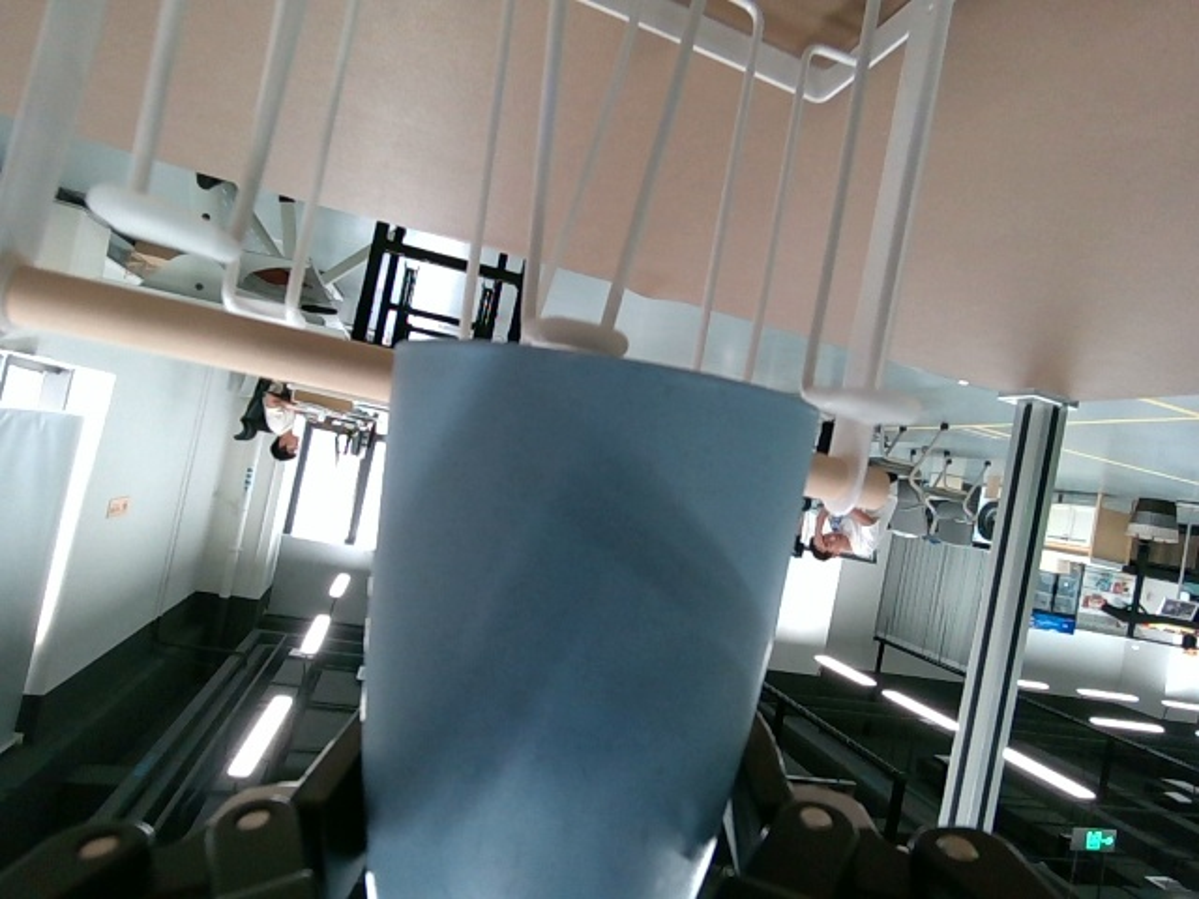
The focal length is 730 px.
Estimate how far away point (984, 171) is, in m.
0.347
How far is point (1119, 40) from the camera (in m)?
0.246
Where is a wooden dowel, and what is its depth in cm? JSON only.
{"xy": [186, 334], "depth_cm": 16.3}
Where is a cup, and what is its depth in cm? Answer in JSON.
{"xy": [561, 635], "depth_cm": 10.9}
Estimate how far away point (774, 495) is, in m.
0.117
